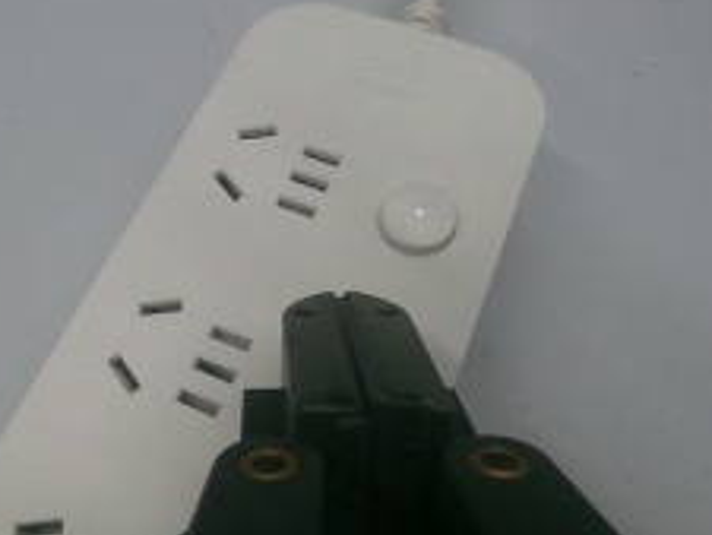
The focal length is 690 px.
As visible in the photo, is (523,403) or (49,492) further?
(523,403)

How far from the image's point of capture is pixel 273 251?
0.418 feet

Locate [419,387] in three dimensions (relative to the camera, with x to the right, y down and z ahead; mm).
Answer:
(7, 13, 75)

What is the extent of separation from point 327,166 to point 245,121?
0.065 ft

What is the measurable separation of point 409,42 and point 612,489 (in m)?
0.102

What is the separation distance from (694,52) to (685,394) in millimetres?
100

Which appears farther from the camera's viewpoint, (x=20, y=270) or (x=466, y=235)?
(x=20, y=270)

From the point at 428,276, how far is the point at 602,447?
0.056m

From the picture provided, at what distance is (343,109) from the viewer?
14.4 cm

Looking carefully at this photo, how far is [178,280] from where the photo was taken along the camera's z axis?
123mm

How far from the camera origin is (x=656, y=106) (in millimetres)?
193

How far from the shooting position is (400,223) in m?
0.131

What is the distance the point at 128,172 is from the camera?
171 millimetres

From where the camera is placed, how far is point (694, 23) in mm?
208

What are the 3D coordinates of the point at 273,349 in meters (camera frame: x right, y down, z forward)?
(-0.014, 0.014, 0.119)

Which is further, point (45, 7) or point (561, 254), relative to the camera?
point (45, 7)

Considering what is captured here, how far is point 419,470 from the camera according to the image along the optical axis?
0.073 metres

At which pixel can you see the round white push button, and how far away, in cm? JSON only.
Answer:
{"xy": [419, 220], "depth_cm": 13.1}
